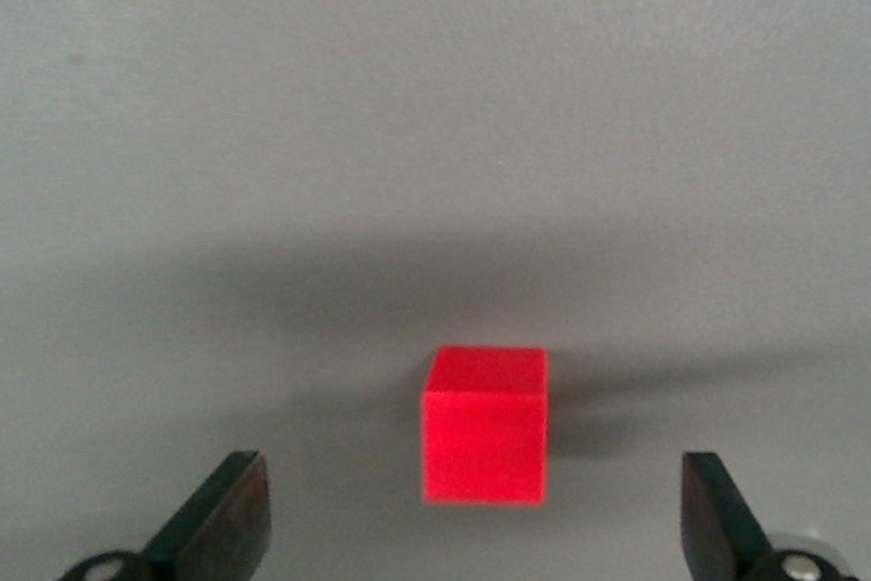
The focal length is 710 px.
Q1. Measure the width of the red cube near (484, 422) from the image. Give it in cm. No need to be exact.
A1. About 3 cm

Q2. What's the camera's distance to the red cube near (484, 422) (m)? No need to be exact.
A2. About 0.19 m

